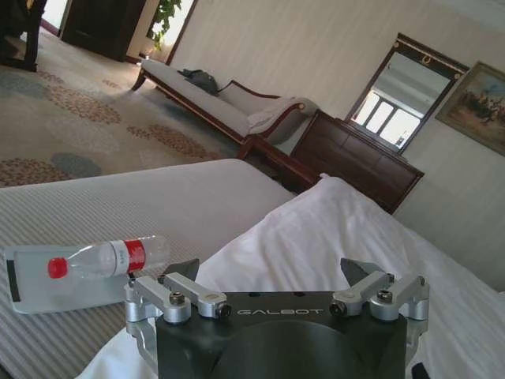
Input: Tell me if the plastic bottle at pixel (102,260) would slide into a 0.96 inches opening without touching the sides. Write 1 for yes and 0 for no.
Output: 0
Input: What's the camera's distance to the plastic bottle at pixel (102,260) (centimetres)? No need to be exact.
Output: 52 centimetres
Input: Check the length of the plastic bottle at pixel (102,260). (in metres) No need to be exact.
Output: 0.21 metres
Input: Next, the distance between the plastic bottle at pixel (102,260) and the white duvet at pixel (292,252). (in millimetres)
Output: 351 millimetres
